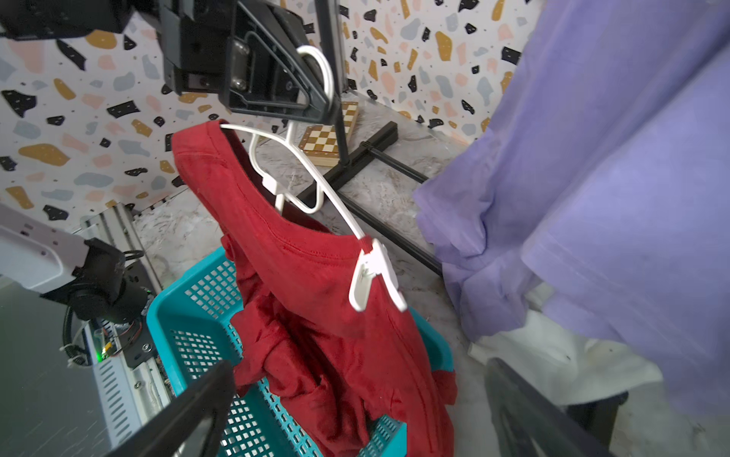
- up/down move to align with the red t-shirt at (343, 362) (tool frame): Down 21.5 centimeters
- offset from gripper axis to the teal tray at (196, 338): Left 24.9 centimeters, down 22.5 centimeters
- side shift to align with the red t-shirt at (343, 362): Left 2.4 centimeters
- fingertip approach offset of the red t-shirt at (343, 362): 16.7 centimeters
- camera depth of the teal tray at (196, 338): 38.6 centimeters
